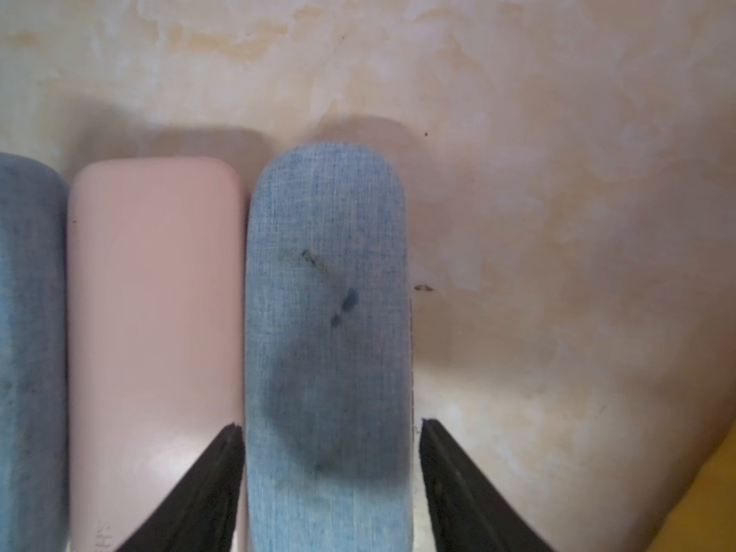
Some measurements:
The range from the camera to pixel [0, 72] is 134 mm.
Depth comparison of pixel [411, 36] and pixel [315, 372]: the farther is pixel [411, 36].
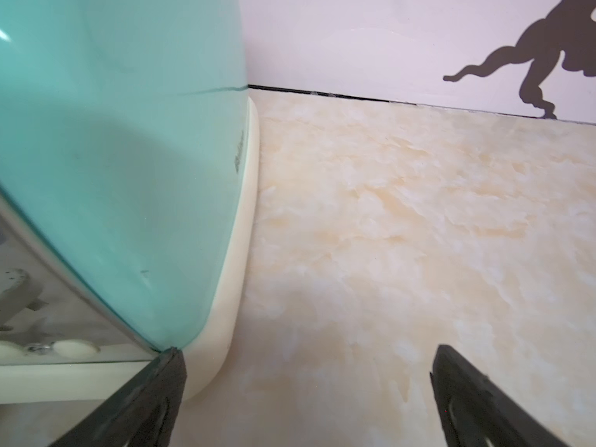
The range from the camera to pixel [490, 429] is 65 mm.
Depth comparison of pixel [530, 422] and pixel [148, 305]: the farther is pixel [148, 305].
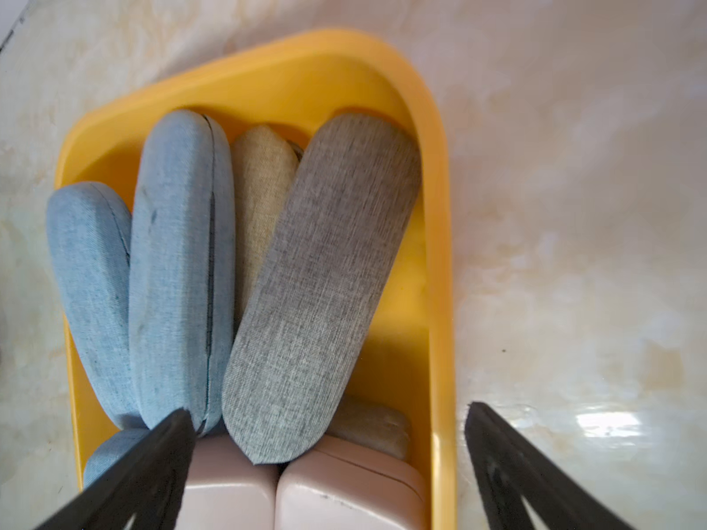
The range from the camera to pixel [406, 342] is 176 mm.
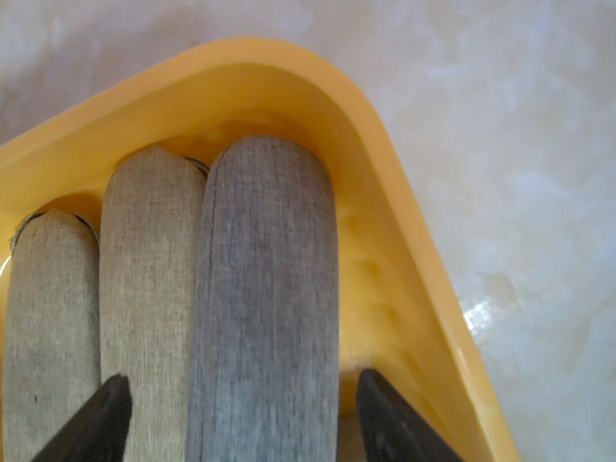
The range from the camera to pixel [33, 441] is 144 mm.
